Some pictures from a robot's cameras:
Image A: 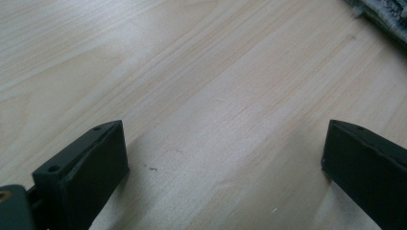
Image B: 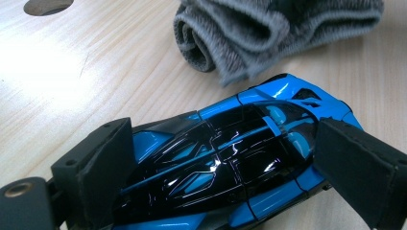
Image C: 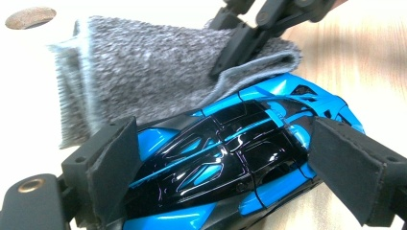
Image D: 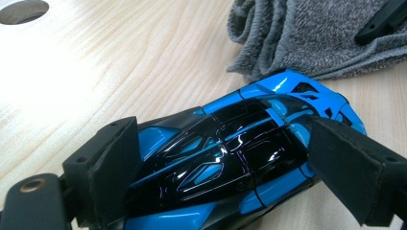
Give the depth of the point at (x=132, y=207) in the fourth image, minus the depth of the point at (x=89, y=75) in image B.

-3.4 inches

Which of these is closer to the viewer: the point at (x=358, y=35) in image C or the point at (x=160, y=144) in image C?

the point at (x=160, y=144) in image C

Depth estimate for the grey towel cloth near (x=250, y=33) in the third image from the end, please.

4.9 inches

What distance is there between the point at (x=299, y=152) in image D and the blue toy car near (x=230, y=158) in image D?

1.2 inches

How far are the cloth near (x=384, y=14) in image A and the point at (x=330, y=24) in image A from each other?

1.1 inches

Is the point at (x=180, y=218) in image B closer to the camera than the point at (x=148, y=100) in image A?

yes

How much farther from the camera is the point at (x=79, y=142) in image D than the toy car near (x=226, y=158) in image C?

1.4 inches

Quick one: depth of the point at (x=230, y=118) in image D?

3.8 inches

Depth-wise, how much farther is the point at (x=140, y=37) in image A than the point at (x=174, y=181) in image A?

1.6 inches

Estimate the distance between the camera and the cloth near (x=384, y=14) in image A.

5.1 inches

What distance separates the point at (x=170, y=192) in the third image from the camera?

3.5 inches

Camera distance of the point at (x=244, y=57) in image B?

5.1 inches

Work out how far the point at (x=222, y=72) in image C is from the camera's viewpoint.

5.2 inches

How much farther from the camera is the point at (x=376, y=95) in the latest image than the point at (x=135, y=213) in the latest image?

3.1 inches

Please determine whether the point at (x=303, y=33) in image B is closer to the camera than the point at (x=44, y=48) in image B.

yes

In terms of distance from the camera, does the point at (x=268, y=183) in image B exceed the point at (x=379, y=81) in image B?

no

